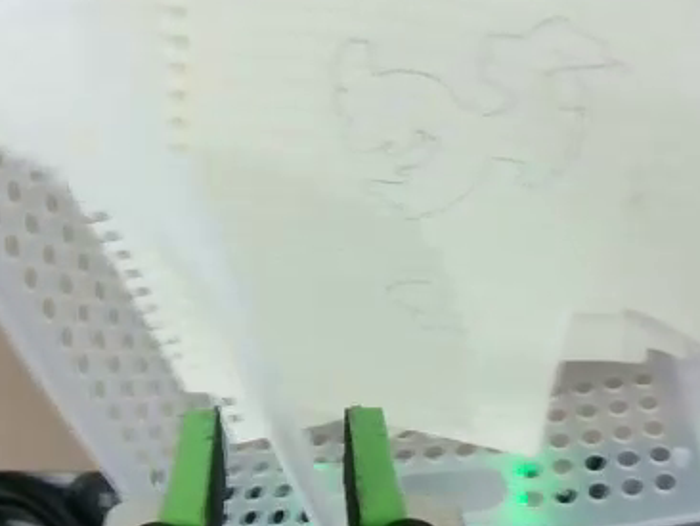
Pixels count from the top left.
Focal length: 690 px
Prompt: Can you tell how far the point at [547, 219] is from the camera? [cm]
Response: Roughly 19.5 centimetres.

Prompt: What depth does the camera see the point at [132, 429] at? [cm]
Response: The point at [132, 429] sits about 23.6 centimetres away.

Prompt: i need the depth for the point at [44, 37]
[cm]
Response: It's 18.0 centimetres away.

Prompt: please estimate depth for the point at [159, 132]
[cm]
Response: 19.7 centimetres or so.

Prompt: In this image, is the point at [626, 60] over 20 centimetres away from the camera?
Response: Nope

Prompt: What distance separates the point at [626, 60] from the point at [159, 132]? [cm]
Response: Estimated: 13.0 centimetres.

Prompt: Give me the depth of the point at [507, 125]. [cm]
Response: It's about 17.9 centimetres away.

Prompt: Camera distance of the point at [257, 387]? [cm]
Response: 25.5 centimetres or so.

